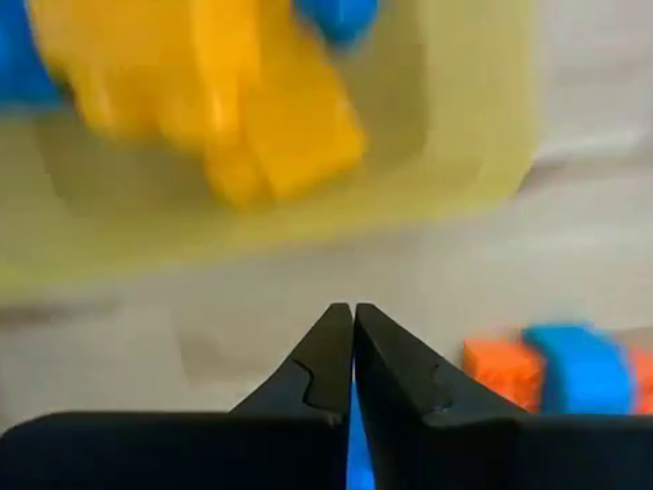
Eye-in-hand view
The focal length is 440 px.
<question>Is pixel (x=132, y=287) nearer than 29 cm to the camera or not? Return a boolean.</question>
<answer>true</answer>
<question>Length of the straight line joining pixel (x=382, y=279) and pixel (x=132, y=287)? In centimetres, please.</question>
<answer>It's about 12.3 cm.</answer>
<question>50 cm: is pixel (x=121, y=342) farther than that from the camera? Return a boolean.</question>
<answer>false</answer>
